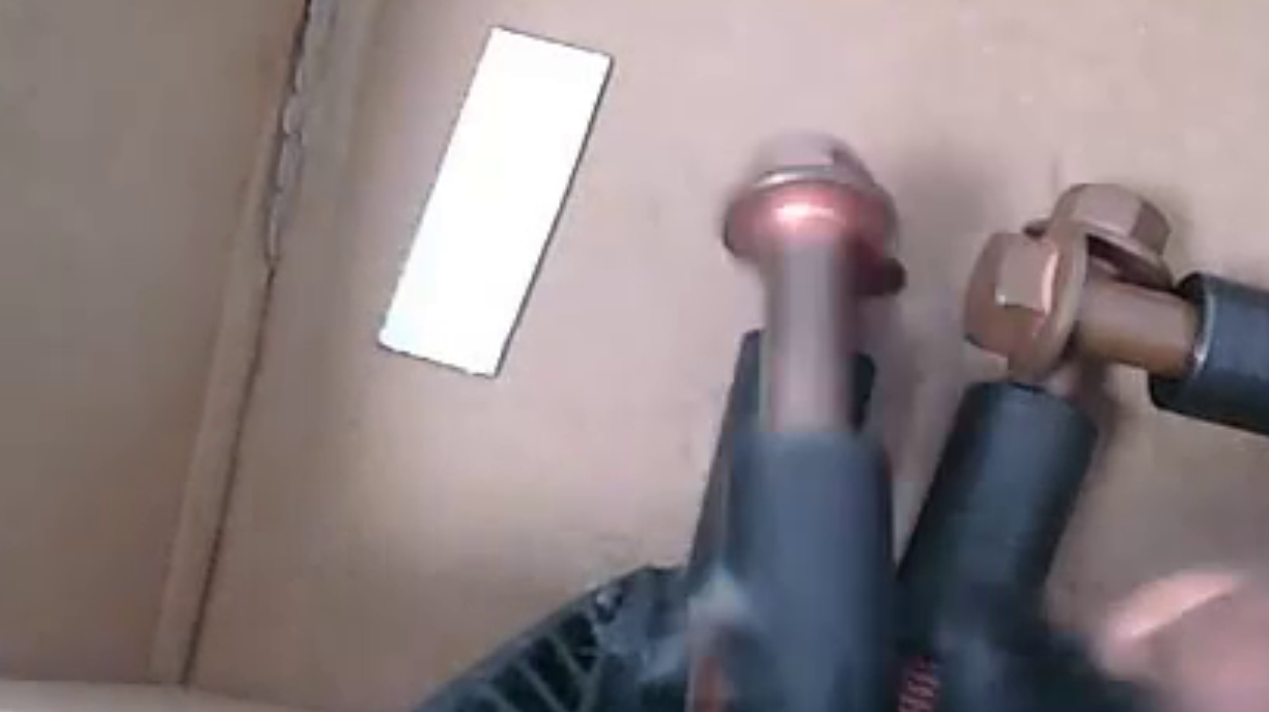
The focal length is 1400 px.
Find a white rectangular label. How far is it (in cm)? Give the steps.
Location: (502, 200)
Edge pixels: (435, 362), (555, 42)
Span in the image = sqrt((555 - 435)^2 + (362 - 42)^2) = 342 px
Physical span: about 5.0 cm
Depth = focal length * physical span / span in the image = 1400 * 5.0 / 342 = 20.5 cm
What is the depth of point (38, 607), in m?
0.155
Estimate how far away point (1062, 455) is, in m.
0.173
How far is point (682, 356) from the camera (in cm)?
19.3
